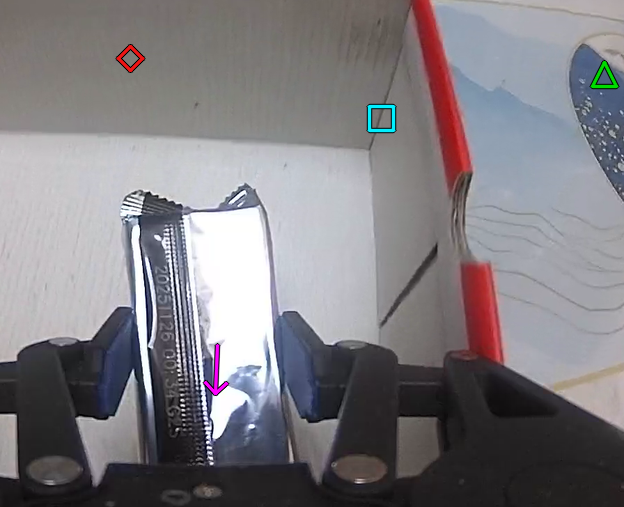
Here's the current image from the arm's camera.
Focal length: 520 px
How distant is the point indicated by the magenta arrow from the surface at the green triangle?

about 38.2 cm

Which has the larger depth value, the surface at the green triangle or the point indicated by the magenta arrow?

the surface at the green triangle

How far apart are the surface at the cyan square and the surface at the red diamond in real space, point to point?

about 12.3 cm

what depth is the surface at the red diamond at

about 21.4 cm

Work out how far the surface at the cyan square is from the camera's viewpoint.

about 24.6 cm

